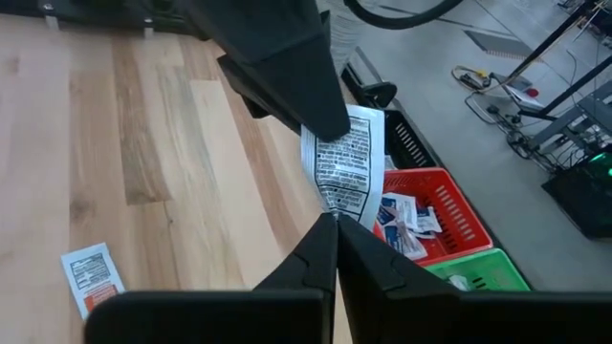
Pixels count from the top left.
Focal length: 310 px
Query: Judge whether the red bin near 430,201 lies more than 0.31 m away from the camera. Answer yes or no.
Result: Yes.
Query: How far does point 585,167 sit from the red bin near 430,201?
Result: 2.72 m.
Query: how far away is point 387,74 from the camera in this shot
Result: 2.59 m.
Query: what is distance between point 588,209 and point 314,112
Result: 2.94 m.
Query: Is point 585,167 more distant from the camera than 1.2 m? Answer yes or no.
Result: Yes.
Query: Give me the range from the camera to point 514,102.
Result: 3.02 m.
